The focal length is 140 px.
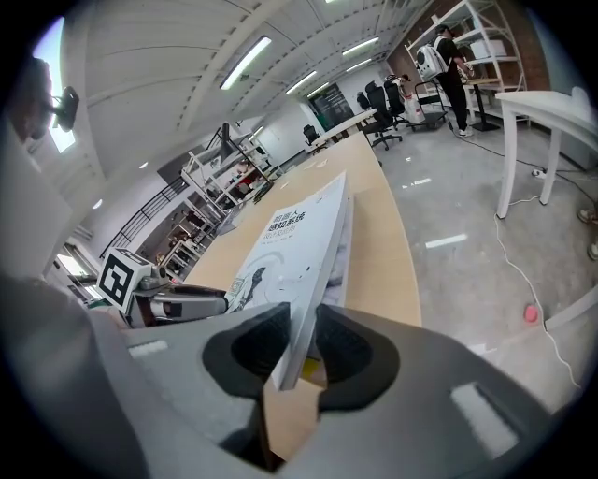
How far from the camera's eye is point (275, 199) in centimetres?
56.3

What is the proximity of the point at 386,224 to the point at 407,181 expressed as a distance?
5.178 feet

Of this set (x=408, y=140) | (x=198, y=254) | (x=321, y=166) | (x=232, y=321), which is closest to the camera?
(x=232, y=321)

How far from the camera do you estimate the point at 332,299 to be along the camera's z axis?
4.95 inches

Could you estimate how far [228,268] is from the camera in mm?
357

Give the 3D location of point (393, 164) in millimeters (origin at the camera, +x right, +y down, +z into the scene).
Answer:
(1224, -986, 1614)

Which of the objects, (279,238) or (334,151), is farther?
(334,151)

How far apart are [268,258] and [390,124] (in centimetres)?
282.1

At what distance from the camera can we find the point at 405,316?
0.08 m

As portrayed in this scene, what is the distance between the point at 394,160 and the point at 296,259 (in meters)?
2.28

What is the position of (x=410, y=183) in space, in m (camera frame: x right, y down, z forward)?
(1.090, -0.539, 1.196)

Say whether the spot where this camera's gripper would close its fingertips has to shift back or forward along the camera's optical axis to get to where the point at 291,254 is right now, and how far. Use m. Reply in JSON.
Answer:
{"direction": "forward", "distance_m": 0.052}

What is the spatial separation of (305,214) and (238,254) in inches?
11.05

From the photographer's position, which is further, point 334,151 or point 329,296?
point 334,151

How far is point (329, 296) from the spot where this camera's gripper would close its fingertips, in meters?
0.04

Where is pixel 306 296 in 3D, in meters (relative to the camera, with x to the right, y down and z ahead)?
(0.003, 0.051, 0.117)

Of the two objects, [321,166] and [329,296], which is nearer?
[329,296]

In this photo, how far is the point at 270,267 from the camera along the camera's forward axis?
0.551 ft

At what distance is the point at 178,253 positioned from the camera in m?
4.31

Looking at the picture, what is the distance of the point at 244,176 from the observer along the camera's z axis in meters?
2.71

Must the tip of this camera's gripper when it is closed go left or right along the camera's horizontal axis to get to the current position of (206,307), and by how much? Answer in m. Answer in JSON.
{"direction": "left", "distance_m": 0.126}

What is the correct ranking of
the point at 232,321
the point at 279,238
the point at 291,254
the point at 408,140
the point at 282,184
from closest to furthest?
the point at 232,321, the point at 291,254, the point at 279,238, the point at 282,184, the point at 408,140

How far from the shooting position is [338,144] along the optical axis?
25.32 inches

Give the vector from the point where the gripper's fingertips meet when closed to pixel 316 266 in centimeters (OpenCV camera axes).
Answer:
(1.9, -2.5, 2.4)

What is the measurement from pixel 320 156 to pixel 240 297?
2.328 ft

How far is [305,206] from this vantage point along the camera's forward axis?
8.51 inches

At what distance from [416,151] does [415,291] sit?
240.7cm
